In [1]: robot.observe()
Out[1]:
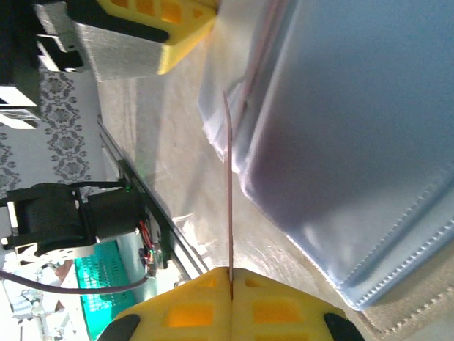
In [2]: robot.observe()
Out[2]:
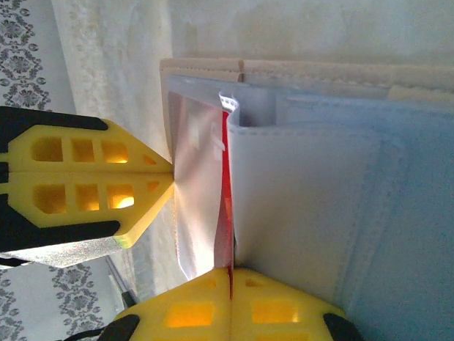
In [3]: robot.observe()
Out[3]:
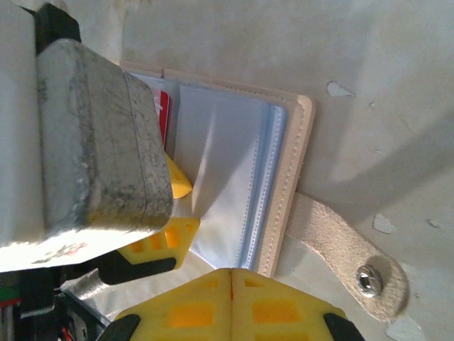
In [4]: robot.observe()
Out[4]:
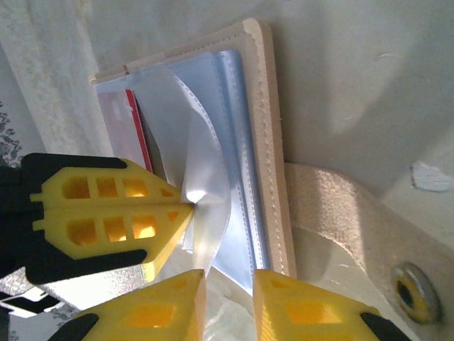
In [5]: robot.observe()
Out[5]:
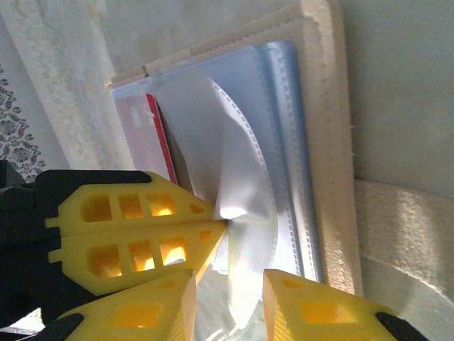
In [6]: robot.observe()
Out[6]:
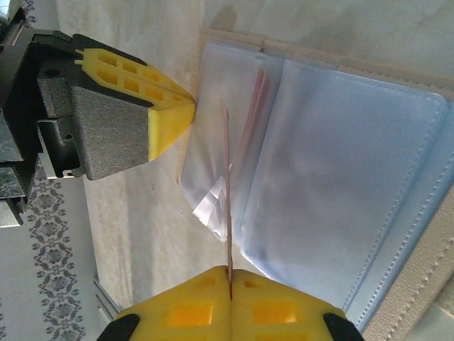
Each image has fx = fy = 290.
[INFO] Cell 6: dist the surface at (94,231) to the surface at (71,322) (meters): 0.234
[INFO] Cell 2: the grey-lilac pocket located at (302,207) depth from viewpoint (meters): 0.067
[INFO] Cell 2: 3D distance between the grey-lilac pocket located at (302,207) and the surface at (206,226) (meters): 0.054
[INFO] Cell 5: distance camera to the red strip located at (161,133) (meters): 0.136
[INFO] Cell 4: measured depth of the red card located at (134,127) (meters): 0.160
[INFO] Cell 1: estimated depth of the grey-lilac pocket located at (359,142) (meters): 0.089
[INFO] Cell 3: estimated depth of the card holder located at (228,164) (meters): 0.150
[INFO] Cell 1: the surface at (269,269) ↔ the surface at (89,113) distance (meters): 0.580
